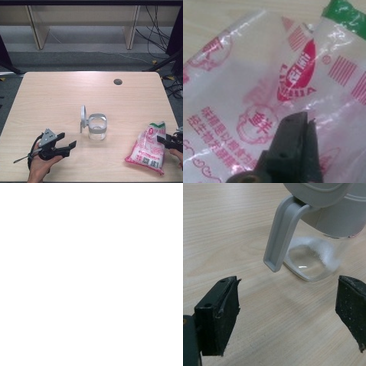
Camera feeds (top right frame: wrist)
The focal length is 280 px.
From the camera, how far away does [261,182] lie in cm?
6.7

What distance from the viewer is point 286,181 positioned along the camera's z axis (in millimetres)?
71

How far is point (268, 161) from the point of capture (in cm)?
7.3

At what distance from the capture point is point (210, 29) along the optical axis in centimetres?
25.2

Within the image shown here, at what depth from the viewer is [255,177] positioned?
0.069 m

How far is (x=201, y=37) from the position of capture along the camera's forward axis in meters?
0.250

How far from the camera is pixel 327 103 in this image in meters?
0.125

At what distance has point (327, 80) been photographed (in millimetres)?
131

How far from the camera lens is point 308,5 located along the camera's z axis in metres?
0.224
